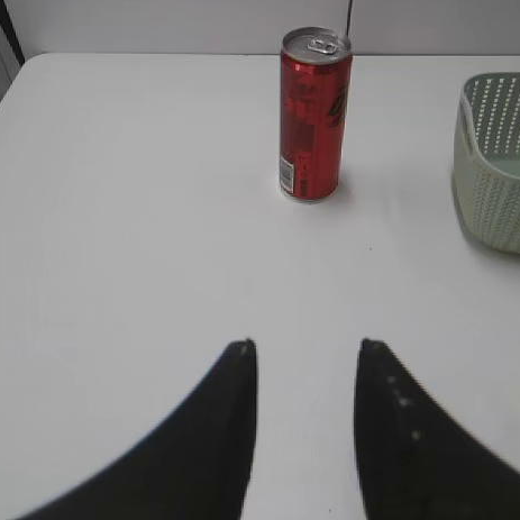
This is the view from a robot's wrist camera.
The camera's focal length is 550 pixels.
The end effector reaches the can at (317, 56) with its fingertips after moving 12 mm to the right, 53 mm up and 338 mm forward.
